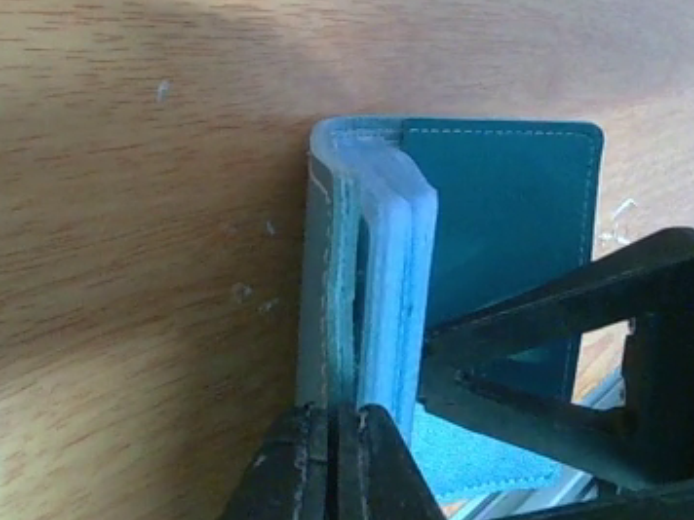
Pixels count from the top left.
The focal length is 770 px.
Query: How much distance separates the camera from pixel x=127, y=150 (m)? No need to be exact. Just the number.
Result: 0.12
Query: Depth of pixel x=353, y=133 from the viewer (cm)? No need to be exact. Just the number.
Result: 16
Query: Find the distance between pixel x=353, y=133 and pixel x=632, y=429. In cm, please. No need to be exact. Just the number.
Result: 10
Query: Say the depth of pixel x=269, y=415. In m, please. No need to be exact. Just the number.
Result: 0.17
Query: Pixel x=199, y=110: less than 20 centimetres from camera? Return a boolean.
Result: True
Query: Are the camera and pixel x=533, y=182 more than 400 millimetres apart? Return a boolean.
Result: False
